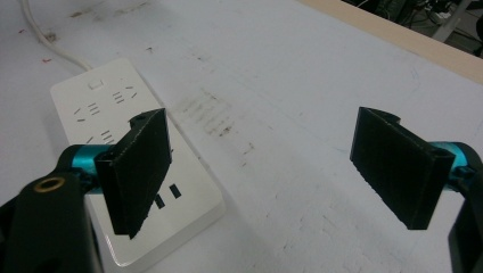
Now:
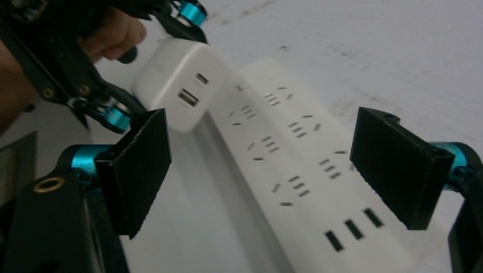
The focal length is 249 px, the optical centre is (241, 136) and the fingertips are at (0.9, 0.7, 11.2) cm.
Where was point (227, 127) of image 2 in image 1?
[71, 123]
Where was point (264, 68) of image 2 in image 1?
[118, 69]
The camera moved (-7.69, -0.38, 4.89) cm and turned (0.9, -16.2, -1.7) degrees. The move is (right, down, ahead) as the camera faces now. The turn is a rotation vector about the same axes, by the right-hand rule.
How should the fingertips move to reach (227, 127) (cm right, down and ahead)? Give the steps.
In image 1: (71, 123)
Lens distortion: small
Without the rotation = (71, 123) rotated by (-0.9, 16.2, 1.7) degrees = (160, 125)
Parallax in x = 160 - 227 = -67 px
Pixels from centre = 160 - 241 = -81 px
Depth = (focal length × move right - pixels from centre × move ahead) / parallax = (249 × (-7.69) - (-81) × 4.89) / (-67) = (-1914.81 - (-396.09)) / (-67) = -1518.72 / (-67) = 22.7 cm
Right of the camera = (x - centre x) × depth / focal length = (227 - 241) × 22.7 / 249 = -1.3 cm
Down from the camera = (y - centre y) × depth / focal length = (127 - 136) × 22.7 / 249 = -0.8 cm
Offset = (right, down, depth) - fingertips = (-1.3, -0.8, 22.7) - (0.9, 0.7, 11.2) = (-2.2, -1.5, 11.5) cm
Between the fingers? no
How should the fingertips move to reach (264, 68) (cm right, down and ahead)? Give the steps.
In image 1: (118, 69)
Lens distortion: small
Without the rotation = (118, 69) rotated by (-0.9, 16.2, 1.7) degrees = (199, 77)
Parallax in x = 199 - 264 = -65 px
Pixels from centre = 199 - 241 = -42 px
Depth = (focal length × move right - pixels from centre × move ahead) / parallax = (249 × (-7.69) - (-42) × 4.89) / (-65) = (-1914.81 - (-205.38)) / (-65) = -1709.43 / (-65) = 26.3 cm
Right of the camera = (x - centre x) × depth / focal length = (264 - 241) × 26.3 / 249 = 2.4 cm
Down from the camera = (y - centre y) × depth / focal length = (68 - 136) × 26.3 / 249 = -7.2 cm
Offset = (right, down, depth) - fingertips = (2.4, -7.2, 26.3) - (0.9, 0.7, 11.2) = (1.5, -7.9, 15.1) cm
Between the fingers? no
